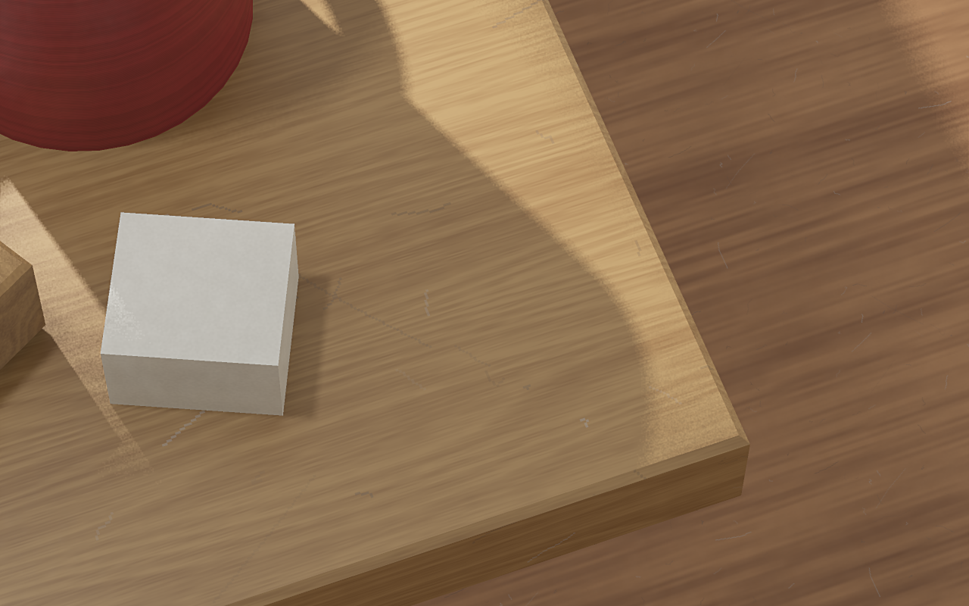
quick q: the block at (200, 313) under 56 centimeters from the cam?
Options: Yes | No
No
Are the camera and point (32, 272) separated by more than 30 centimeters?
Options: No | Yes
Yes
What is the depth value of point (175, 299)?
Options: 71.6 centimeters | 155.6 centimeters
71.6 centimeters
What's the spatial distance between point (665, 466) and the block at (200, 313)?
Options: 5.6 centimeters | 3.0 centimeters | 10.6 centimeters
10.6 centimeters
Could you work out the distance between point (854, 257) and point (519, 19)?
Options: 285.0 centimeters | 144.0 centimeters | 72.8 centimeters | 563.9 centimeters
72.8 centimeters
